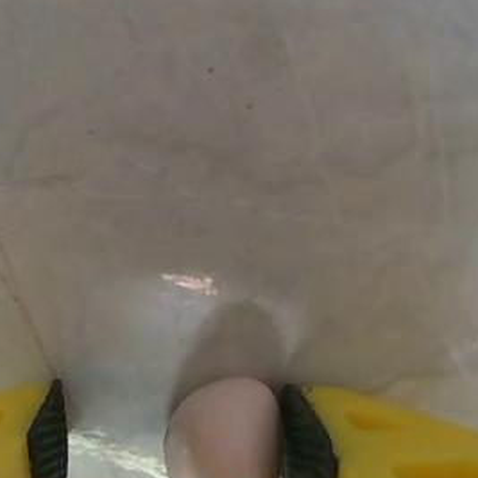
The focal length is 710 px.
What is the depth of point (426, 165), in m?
0.075
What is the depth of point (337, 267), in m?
0.081
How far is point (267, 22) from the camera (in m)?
0.069
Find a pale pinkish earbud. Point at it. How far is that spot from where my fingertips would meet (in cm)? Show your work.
Where the fingertips would meet: pixel (174, 419), depth ~ 9.3 cm
Pale pinkish earbud: pixel (226, 457), depth ~ 8.4 cm
Ahead = object depth - fingertip depth = 8.4 - 9.3 = -0.9 cm
Right of the fingertips ~ 0.6 cm
Down from the fingertips ~ 0.1 cm
Distance = sqrt(ahead**2 + right**2 + down**2) = sqrt((-0.9)**2 + 0.6**2 + 0.1**2) = 1.1 cm
